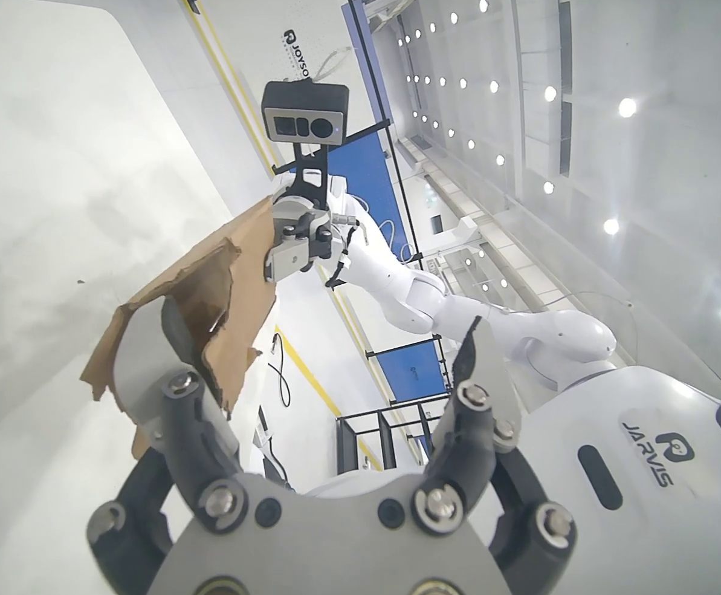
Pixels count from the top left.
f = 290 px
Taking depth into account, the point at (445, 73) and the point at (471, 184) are 2.3 m apart.
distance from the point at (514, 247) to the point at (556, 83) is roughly 2.7 m
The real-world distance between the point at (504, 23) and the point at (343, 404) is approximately 5.9 m.
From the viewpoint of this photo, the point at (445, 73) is 6.1 m away.
